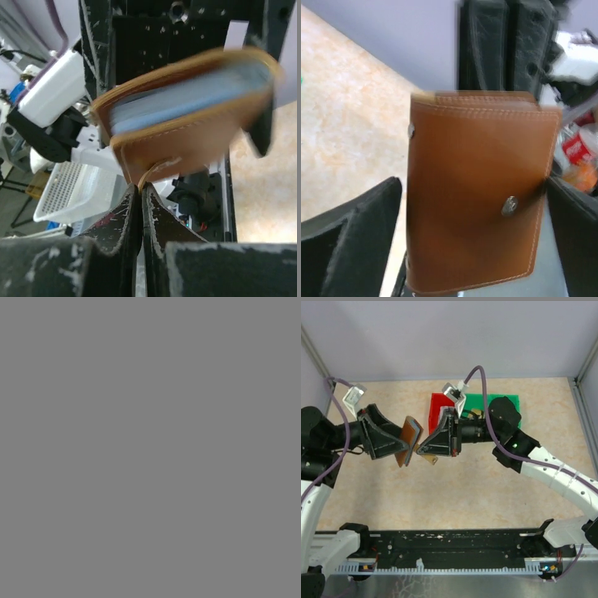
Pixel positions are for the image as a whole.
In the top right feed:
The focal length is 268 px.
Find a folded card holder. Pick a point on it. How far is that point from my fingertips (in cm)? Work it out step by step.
Where the fingertips would meet: at (473, 183), depth: about 14.9 cm
Folded card holder: at (478, 185), depth: about 12.4 cm
Ahead = object depth - fingertip depth = 12.4 - 14.9 = -2.5 cm
Right of the fingertips: about 0.3 cm
Down from the fingertips: about -0.2 cm
Total distance = sqrt(ahead^2 + right^2 + down^2) = sqrt((-2.5)^2 + 0.3^2 + (-0.2)^2) = 2.5 cm
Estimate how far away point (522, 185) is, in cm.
13.1
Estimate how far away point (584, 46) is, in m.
0.437
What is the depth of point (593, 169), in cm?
92.5
